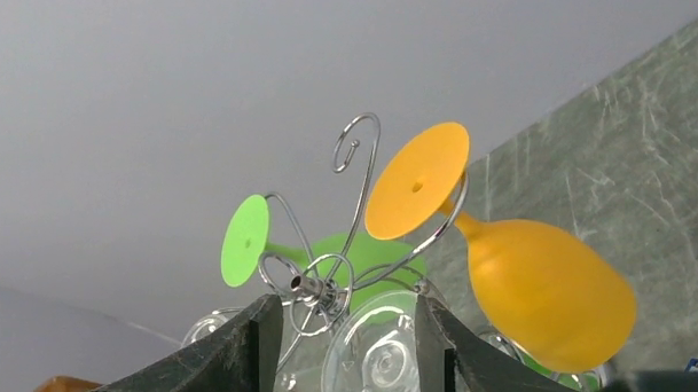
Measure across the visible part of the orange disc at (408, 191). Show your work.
Real size ≈ 7.4 cm
Opposite edges: (371, 235), (463, 127)
Apparent size = √((463 − 371)² + (235 − 127)²) = 142 px
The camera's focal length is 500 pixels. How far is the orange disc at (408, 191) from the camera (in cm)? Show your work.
Depth = focal length × real size / apparent size = 500 × 7.4 / 142 = 26.1 cm
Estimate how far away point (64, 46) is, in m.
0.549
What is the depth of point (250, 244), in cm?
38.3
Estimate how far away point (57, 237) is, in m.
0.807
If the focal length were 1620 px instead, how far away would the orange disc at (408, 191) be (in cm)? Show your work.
Depth = focal length × real size / apparent size = 1620 × 7.4 / 142 = 84.4 cm
